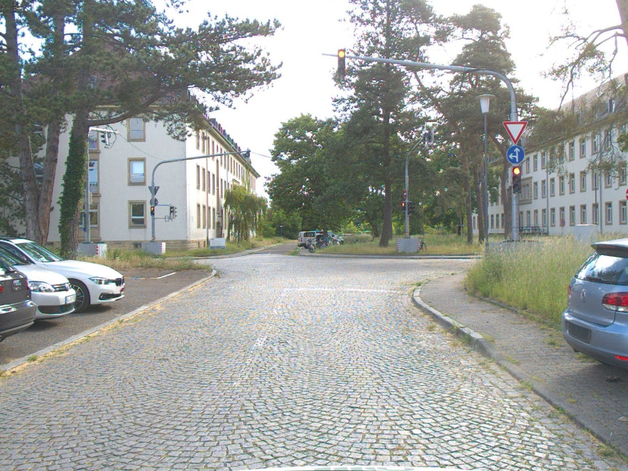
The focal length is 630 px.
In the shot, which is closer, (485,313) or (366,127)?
(485,313)

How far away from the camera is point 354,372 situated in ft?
23.1

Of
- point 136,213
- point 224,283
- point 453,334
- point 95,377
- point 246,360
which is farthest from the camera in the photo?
point 136,213

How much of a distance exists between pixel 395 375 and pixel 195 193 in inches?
2065

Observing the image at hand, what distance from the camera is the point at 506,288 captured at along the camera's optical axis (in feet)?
41.3

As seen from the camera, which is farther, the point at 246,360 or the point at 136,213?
the point at 136,213

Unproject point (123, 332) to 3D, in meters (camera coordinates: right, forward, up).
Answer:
(-3.12, 10.49, -1.52)

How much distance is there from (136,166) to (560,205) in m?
48.7

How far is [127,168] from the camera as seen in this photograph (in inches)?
2129

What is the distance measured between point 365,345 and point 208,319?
3.91m

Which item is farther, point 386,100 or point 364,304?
point 386,100

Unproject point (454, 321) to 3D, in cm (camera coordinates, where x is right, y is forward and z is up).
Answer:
(229, 1031, -133)

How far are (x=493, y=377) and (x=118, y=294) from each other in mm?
9097

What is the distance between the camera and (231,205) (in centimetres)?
7236

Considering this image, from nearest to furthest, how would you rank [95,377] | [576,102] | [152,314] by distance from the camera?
[95,377] → [152,314] → [576,102]

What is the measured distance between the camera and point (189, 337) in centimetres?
965

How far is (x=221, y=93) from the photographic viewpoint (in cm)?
2790

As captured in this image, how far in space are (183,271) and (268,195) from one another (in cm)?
3828

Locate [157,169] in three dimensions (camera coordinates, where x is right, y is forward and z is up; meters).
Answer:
(-13.22, 54.06, 5.36)

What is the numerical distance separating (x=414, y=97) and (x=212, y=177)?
29.7 meters

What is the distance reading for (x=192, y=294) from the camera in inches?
683

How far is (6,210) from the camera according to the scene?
177 ft

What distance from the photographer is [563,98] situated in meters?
24.9
